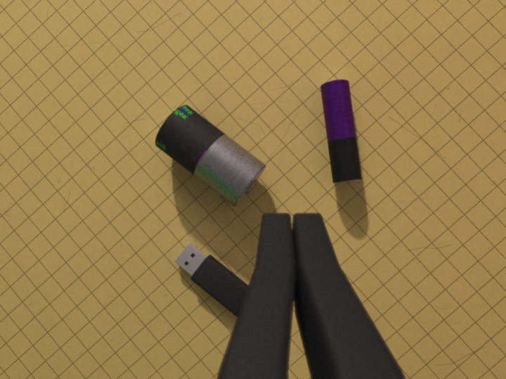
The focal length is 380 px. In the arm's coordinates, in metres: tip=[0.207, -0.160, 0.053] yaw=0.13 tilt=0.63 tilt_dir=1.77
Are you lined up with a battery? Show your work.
Battery: pixel (209, 154)
Going straight down, the gripper lands at: (286, 225)
Offset right in the picture ~ -0.036 m
Offset up in the picture ~ 0.034 m
Picture right, in the arm's axes = (cos(yaw), sin(yaw)) = (cos(0.13), sin(0.13)) = (0.992, 0.130)
Picture up, in the arm's axes = (-sin(yaw), cos(yaw)) = (-0.130, 0.992)
Move = offset right * picture right + offset up * picture up = -0.036 * (0.992, 0.130) + 0.034 * (-0.130, 0.992) = (-0.040, 0.029) m
Goal = tip + move = (0.207, -0.160) + (-0.040, 0.029) = (0.167, -0.131) m
Length of the move = sqrt((-0.040)**2 + 0.029**2) = 0.049 m
Lined up (within 0.02 m)? 0.049 >= 0.02, so no
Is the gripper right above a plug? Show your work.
Plug: pixel (213, 278)
Going straight down, the gripper lands at: (286, 225)
Offset right in the picture ~ -0.037 m
Offset up in the picture ~ -0.026 m
Picture right, in the arm's axes = (cos(yaw), sin(yaw)) = (cos(0.13), sin(0.13)) = (0.992, 0.130)
Picture up, in the arm's axes = (-sin(yaw), cos(yaw)) = (-0.130, 0.992)
Move = offset right * picture right + offset up * picture up = -0.037 * (0.992, 0.130) + (-0.026) * (-0.130, 0.992) = (-0.033, -0.031) m
Goal = tip + move = (0.207, -0.160) + (-0.033, -0.031) = (0.174, -0.191) m
Length of the move = sqrt((-0.033)**2 + (-0.031)**2) = 0.045 m
Lined up (within 0.02 m)? 0.045 >= 0.02, so no
